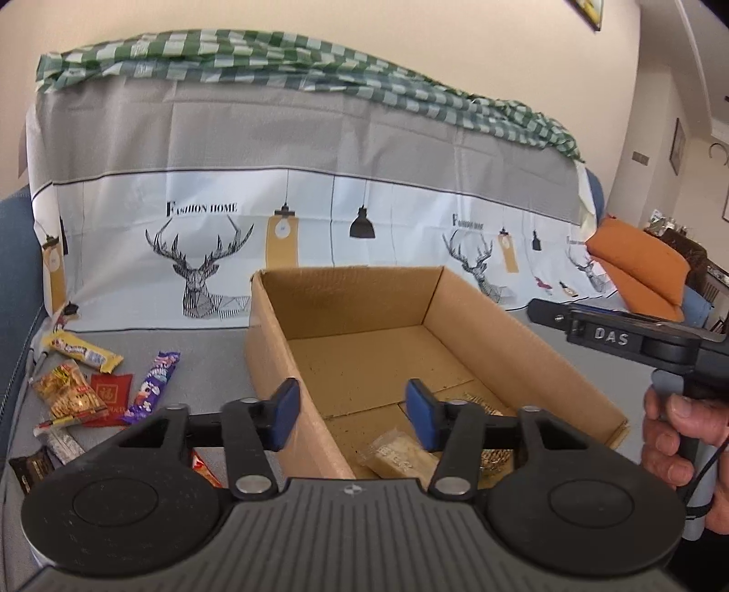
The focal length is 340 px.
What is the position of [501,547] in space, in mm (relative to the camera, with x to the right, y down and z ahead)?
(24, 41, 42)

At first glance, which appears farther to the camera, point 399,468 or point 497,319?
point 497,319

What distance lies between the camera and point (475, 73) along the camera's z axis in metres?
0.818

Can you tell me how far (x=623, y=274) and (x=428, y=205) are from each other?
885 millimetres

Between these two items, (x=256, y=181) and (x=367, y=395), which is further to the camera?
(x=256, y=181)

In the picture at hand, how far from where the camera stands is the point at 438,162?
721 millimetres

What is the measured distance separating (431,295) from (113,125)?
59.8 cm

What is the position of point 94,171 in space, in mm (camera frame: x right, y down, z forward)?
(-429, -219, 404)

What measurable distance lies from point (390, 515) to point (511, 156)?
1.015m

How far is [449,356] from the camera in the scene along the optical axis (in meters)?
0.470

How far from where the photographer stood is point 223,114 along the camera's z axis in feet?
1.605

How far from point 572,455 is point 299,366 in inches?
13.94

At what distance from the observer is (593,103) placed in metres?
1.115

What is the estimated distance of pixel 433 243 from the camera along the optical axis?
73.7 centimetres

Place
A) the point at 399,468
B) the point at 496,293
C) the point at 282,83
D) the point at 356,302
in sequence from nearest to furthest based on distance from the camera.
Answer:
the point at 399,468, the point at 356,302, the point at 282,83, the point at 496,293

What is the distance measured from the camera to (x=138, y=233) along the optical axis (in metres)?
0.466

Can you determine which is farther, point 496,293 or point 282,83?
point 496,293

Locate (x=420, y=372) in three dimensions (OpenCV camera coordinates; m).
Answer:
(0.085, 0.087, 0.429)

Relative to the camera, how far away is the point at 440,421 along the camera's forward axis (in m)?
0.096

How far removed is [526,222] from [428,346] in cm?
67.3

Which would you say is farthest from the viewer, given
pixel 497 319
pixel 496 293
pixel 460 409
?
pixel 496 293

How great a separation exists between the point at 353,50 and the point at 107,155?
23.76 inches

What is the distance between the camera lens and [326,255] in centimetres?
63.8
